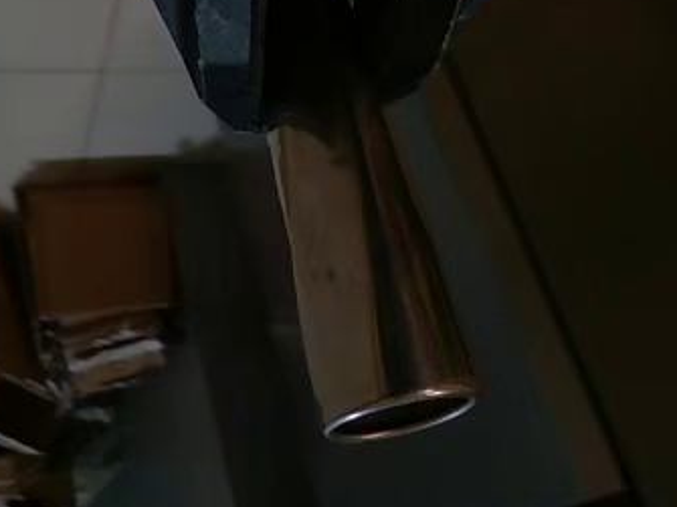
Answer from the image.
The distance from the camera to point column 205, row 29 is 7.9 centimeters.
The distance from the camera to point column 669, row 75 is 92.3 centimeters.
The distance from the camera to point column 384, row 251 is 8.3 centimeters.
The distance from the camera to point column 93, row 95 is 118.7 centimeters.
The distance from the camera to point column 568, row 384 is 67.1 centimeters.
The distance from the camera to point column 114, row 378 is 134.8 centimeters.
